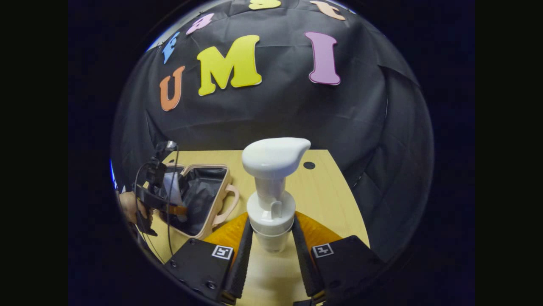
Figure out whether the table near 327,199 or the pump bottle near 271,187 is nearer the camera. the pump bottle
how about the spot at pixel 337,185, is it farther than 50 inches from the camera no
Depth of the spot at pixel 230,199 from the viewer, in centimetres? roughly 49.0 centimetres
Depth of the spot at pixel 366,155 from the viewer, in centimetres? roughly 77.3 centimetres
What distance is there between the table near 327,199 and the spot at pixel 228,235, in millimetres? roughly 452 millimetres
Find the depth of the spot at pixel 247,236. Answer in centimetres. roughly 9.7 centimetres
